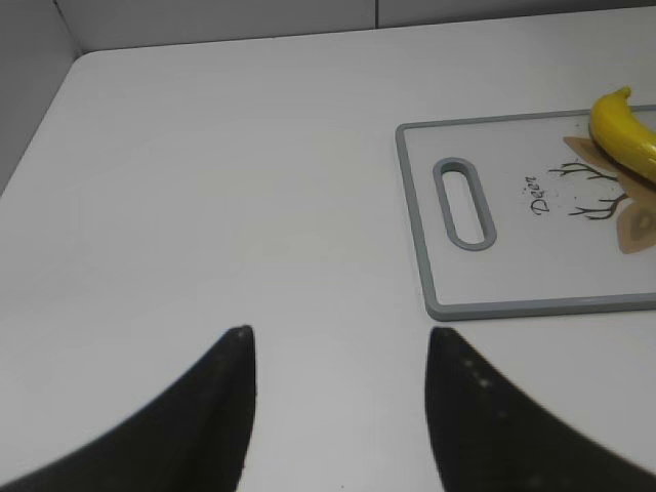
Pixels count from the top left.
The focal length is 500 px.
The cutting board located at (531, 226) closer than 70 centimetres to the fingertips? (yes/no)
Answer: Yes.
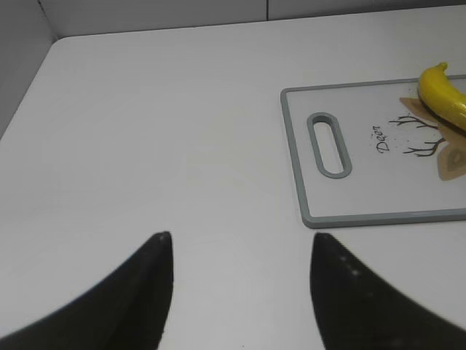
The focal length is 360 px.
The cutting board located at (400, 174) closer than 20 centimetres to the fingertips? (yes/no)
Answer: No.
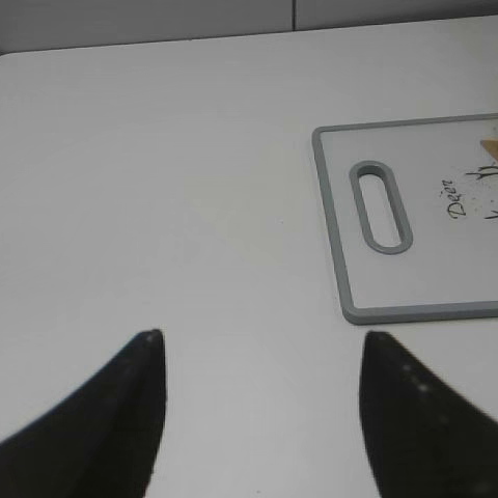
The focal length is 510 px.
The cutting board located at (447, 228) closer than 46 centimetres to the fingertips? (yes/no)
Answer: Yes.
